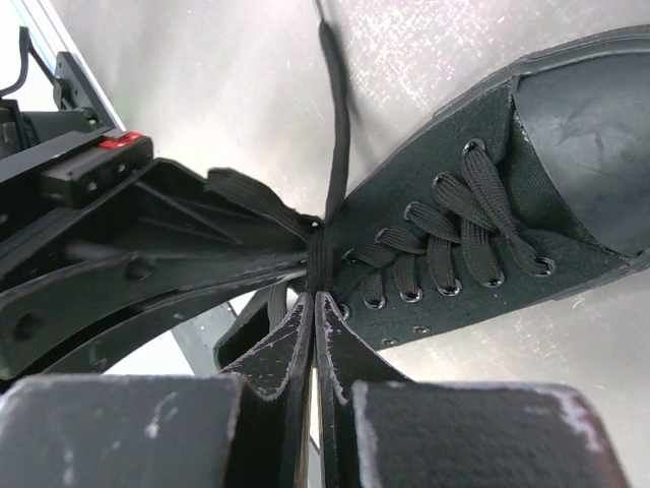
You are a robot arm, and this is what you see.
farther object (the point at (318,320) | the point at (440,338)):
the point at (440,338)
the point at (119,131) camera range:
6 inches
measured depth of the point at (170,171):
7 inches
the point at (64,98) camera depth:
17 inches
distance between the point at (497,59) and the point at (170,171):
6 inches
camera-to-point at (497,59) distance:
7 inches
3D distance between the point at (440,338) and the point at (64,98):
18 inches
